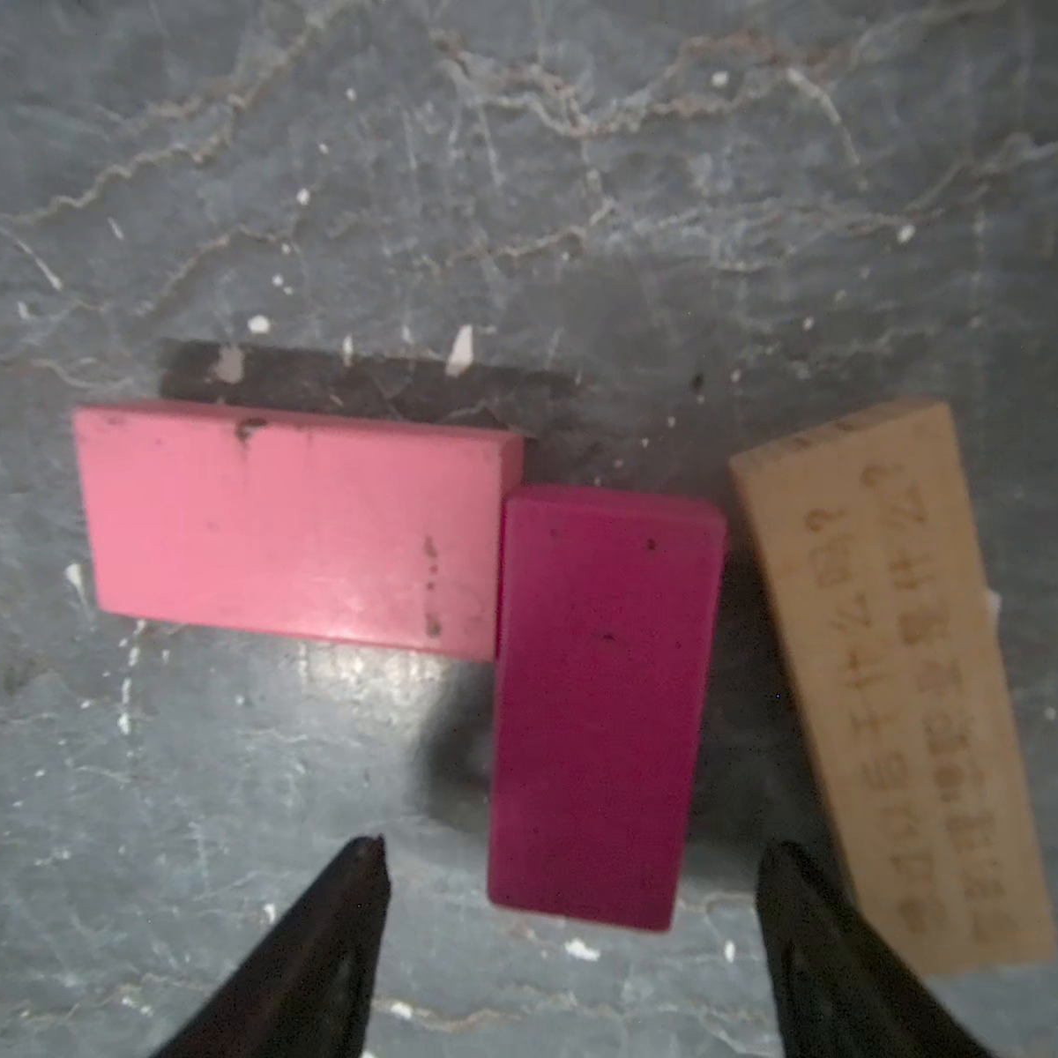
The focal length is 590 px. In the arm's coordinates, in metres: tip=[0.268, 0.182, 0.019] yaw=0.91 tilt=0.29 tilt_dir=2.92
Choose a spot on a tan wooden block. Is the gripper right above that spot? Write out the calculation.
Tan wooden block: at (855, 497)
Spot straight below the gripper: (584, 867)
Offset right in the image ≈ 0.034 m
Offset up in the image ≈ 0.058 m
Image right, in the arm's axes = (cos(yaw), sin(yaw)) = (cos(0.91), sin(0.91)) = (0.614, 0.790)
Image up, in the arm's axes = (-sin(yaw), cos(yaw)) = (-0.790, 0.614)
Move = offset right · image right + offset up · image up = 0.034 · (0.614, 0.790) + 0.058 · (-0.790, 0.614) = (-0.025, 0.062) m
New position = tip + move = (0.268, 0.182) + (-0.025, 0.062) = (0.243, 0.244) m
Distance to move = √((-0.025)² + 0.062²) = 0.067 m
Lined up (within 0.02 m)? 0.067 ≥ 0.02, so no
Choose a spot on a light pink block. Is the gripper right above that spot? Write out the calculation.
Light pink block: at (286, 523)
Spot straight below the gripper: (584, 867)
Offset right in the image ≈ -0.041 m
Offset up in the image ≈ 0.053 m
Image right, in the arm's axes = (cos(yaw), sin(yaw)) = (cos(0.91), sin(0.91)) = (0.614, 0.790)
Image up, in the arm's axes = (-sin(yaw), cos(yaw)) = (-0.790, 0.614)
Move = offset right · image right + offset up · image up = -0.041 · (0.614, 0.790) + 0.053 · (-0.790, 0.614) = (-0.067, 0.000) m
New position = tip + move = (0.268, 0.182) + (-0.067, 0.000) = (0.201, 0.182) m
Distance to move = √((-0.067)² + 0.000²) = 0.067 m
Lined up (within 0.02 m)? 0.067 ≥ 0.02, so no
